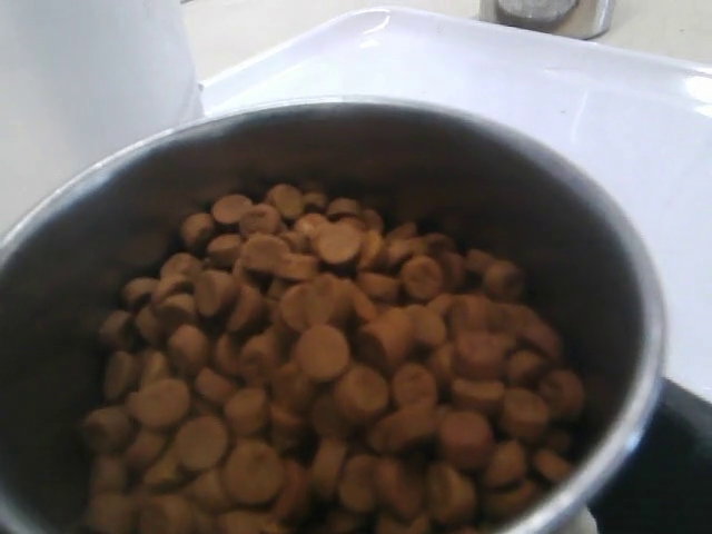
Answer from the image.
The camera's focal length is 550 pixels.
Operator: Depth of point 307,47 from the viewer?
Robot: 315 mm.
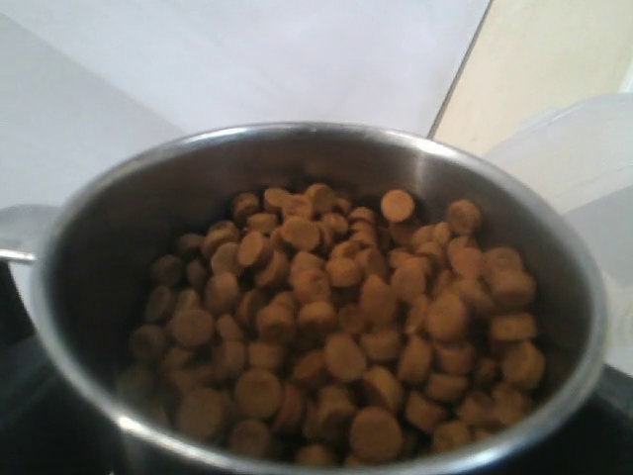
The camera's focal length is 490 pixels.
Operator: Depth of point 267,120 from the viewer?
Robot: 339 mm.
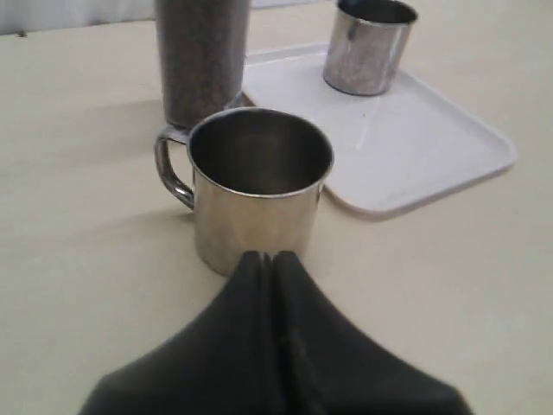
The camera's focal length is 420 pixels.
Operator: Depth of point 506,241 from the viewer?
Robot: 307 mm.
